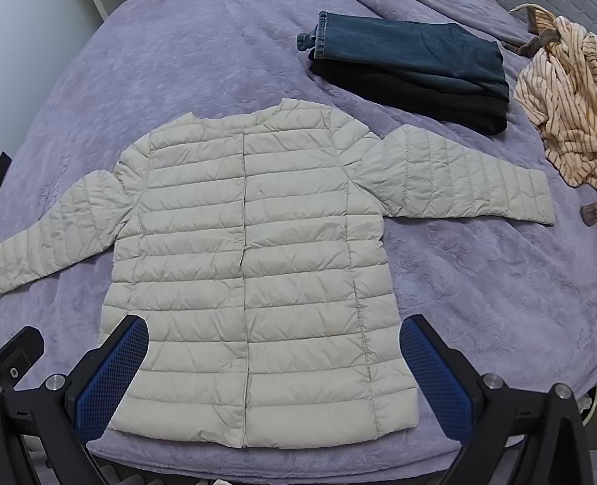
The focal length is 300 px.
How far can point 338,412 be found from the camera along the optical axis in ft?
0.911

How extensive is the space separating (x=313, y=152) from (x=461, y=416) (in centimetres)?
41.2

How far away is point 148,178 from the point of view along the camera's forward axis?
1.409 ft

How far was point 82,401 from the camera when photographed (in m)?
0.063

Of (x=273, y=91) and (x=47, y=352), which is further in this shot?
(x=273, y=91)

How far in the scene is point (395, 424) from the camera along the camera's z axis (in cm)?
26.8

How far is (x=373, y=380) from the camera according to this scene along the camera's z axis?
11.69 inches

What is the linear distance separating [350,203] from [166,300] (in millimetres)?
270

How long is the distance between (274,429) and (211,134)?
17.01 inches

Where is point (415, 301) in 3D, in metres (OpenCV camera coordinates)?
(0.149, 0.076, 0.356)

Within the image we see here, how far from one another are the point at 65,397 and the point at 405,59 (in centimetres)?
62.9

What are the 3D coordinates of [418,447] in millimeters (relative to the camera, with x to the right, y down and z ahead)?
(147, 241, 269)

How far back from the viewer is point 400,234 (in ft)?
1.291

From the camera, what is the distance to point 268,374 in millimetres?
304

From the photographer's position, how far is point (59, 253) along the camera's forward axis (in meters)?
0.391

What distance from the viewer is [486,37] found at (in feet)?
1.888

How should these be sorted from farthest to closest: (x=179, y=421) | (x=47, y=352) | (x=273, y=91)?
(x=273, y=91) → (x=47, y=352) → (x=179, y=421)

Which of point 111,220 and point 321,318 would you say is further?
point 111,220

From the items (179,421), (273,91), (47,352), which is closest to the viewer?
(179,421)

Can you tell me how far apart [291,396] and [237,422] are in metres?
0.064

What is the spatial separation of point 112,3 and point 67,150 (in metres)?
1.843

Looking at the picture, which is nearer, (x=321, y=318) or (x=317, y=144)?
(x=321, y=318)

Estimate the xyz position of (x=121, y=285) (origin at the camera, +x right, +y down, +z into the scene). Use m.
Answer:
(-0.239, 0.061, 0.352)
